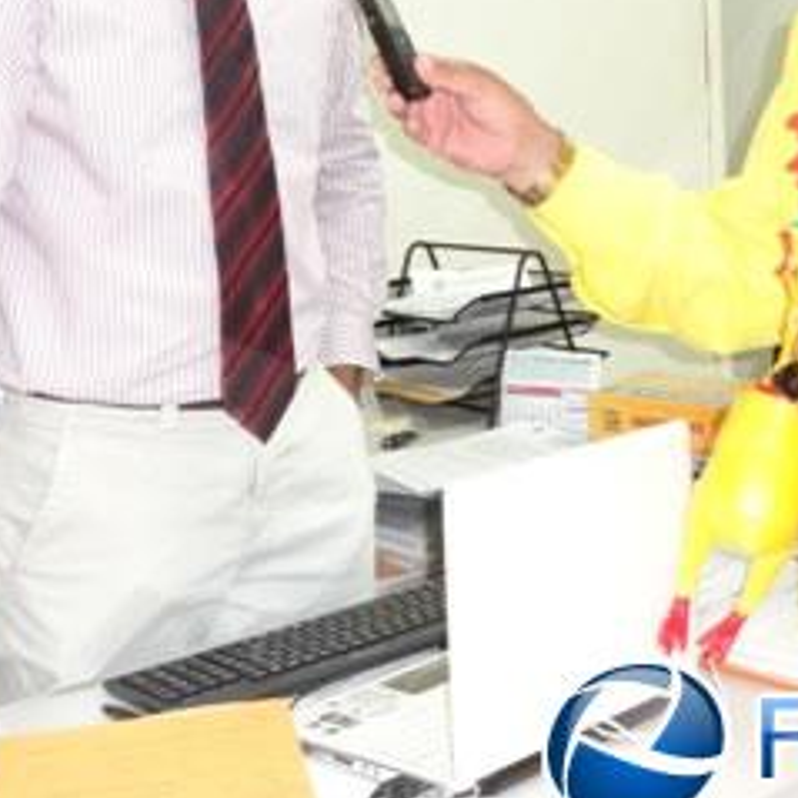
Question: Could you figure out which of point (268, 245) and point (529, 679) is farther away?
Answer: Farther: point (268, 245)

Question: Is the computer keyboard @ (295, 652) at less than 1 m from the camera? Reply YES or NO.
Answer: NO

Question: Determine whether point (756, 262) is positioned at a distance of less than 1 m from the camera. Reply YES or NO.
Answer: NO

